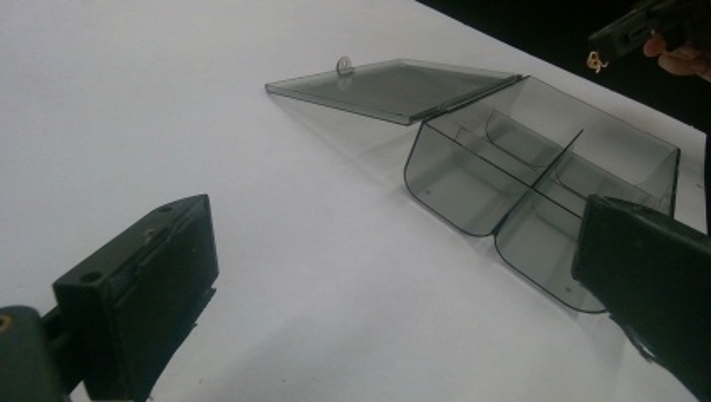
What's the camera's distance to the surface at (x=624, y=231) in millimeters? Leave out the unit. 75
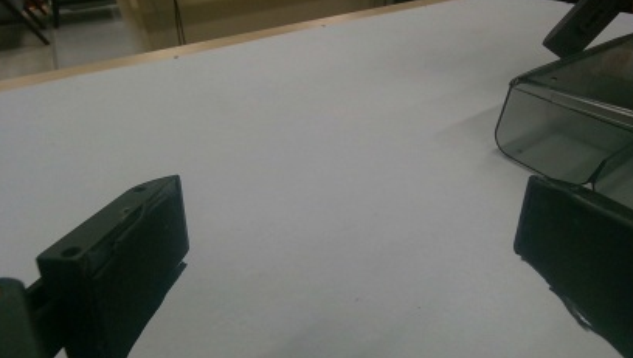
What's the camera's distance to the surface at (x=570, y=292) in millimeters? Leave out the unit. 77
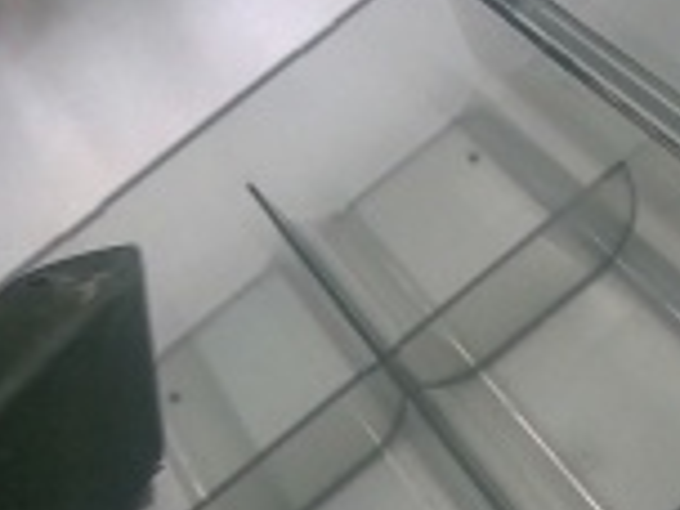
What's the camera's distance to the surface at (x=409, y=404) in millimeters? Leave out the unit. 195
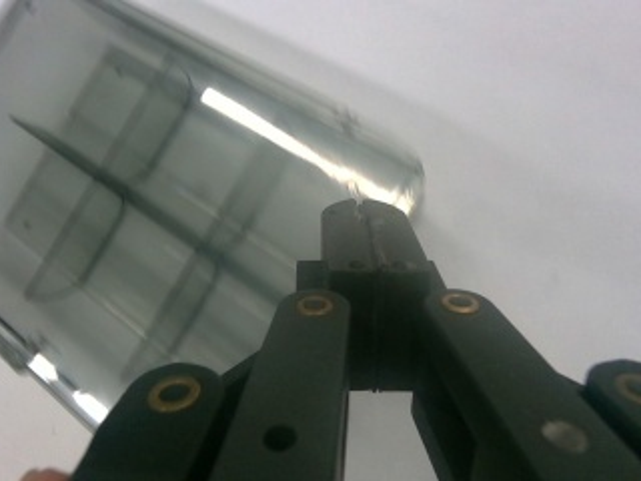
What's the camera's distance to the surface at (x=493, y=45) in millimeters? Leave out the unit. 172
